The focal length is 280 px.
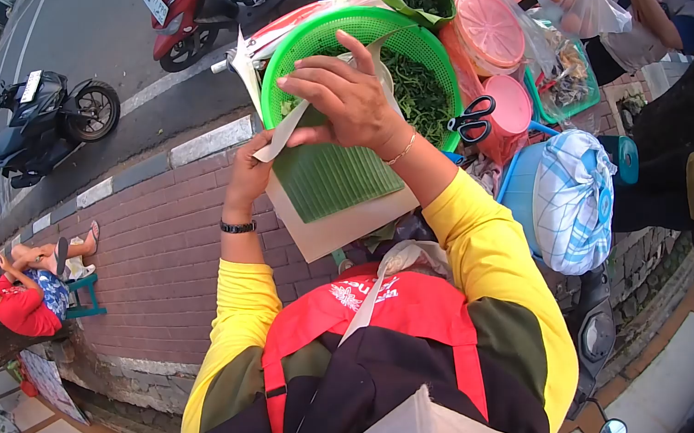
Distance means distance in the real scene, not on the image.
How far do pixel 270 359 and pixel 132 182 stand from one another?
6.210ft

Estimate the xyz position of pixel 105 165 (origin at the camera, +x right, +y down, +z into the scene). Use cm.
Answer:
(-204.1, -38.4, 170.6)

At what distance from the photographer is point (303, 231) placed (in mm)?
481

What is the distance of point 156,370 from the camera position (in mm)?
1535

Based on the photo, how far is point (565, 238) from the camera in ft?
1.238

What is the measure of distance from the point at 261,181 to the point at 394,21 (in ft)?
1.361

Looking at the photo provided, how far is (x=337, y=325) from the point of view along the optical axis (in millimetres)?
300

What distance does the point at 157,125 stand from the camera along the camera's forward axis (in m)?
1.618

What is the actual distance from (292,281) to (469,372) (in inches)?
56.05

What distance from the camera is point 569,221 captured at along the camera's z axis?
370 mm

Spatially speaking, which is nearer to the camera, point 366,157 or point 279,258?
point 366,157

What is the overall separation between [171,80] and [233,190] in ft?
5.847

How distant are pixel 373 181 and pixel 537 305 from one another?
1.075 feet

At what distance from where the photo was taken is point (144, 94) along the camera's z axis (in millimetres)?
1558

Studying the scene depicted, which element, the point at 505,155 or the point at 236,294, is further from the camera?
the point at 505,155

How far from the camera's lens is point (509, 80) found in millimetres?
467

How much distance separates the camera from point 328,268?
142.8 cm

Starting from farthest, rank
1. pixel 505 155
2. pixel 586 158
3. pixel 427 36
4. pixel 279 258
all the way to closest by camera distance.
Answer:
pixel 279 258
pixel 505 155
pixel 427 36
pixel 586 158

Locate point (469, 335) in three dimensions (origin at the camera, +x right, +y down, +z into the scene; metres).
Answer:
(0.110, 0.107, 0.219)

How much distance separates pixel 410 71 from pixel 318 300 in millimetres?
482

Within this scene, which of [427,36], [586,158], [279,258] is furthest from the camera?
[279,258]

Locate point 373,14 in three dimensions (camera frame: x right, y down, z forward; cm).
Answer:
(6.1, -39.1, 44.7)
